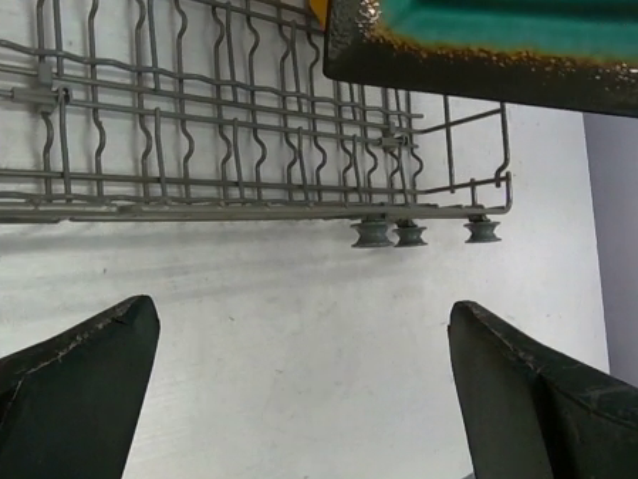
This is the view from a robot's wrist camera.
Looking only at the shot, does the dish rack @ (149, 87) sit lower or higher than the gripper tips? higher
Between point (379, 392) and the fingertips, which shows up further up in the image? the fingertips
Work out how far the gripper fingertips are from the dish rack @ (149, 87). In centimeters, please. 26.2 centimetres
